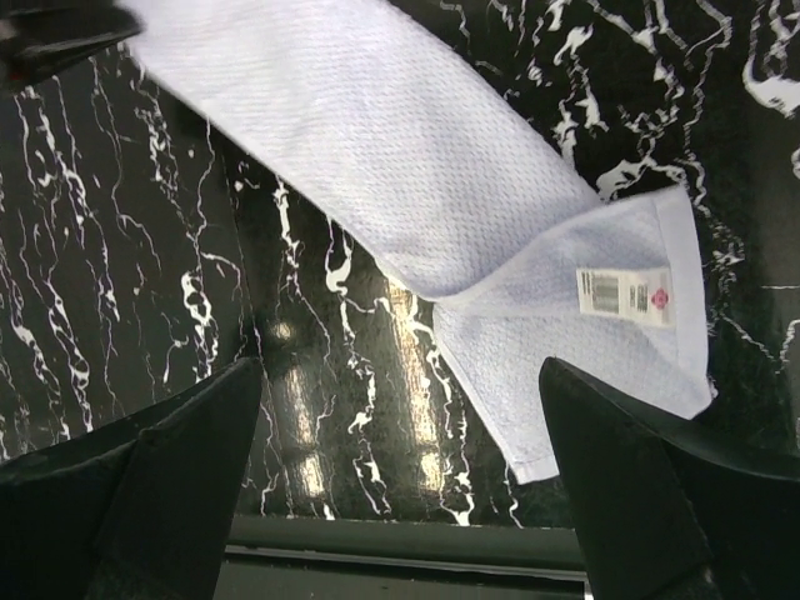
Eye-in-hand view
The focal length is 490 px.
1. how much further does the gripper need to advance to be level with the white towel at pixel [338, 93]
201 mm
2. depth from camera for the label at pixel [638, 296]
255 mm
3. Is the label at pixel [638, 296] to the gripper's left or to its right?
right
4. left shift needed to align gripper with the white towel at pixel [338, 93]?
yes
